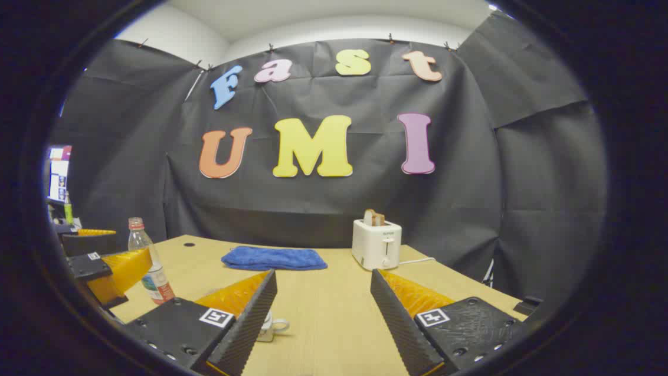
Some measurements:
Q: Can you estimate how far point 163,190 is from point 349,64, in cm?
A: 129.5 centimeters
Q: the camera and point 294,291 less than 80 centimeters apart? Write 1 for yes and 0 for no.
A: 1
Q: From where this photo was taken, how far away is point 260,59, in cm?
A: 95.3 centimeters
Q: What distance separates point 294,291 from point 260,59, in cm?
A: 143.5 centimeters
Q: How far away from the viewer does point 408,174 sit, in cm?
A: 79.7 centimeters
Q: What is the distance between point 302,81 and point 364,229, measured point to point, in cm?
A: 90.1 centimeters
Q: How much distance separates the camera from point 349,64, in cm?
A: 89.8 centimeters
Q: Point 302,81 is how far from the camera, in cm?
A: 90.3 centimeters
